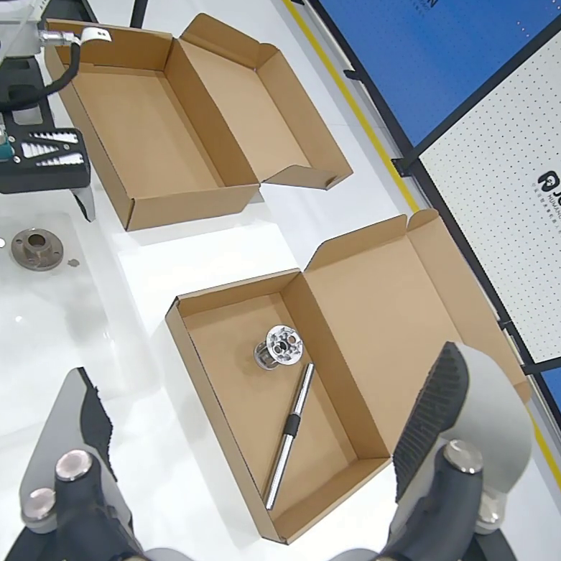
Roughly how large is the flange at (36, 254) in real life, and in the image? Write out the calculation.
Actual size ≈ 5.1 cm
Endpoints: (36, 228), (36, 271)
Apparent size = 271 - 228 = 43 px
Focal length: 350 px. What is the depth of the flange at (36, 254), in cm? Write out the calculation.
Distance = focal length * actual size / apparent size = 350 * 5.1 / 43 = 41.5 cm
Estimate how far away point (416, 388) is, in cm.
51.4
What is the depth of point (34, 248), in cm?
39.3
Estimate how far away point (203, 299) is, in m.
0.450
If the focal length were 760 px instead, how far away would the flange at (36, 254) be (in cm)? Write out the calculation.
Distance = focal length * actual size / apparent size = 760 * 5.1 / 43 = 90.1 cm
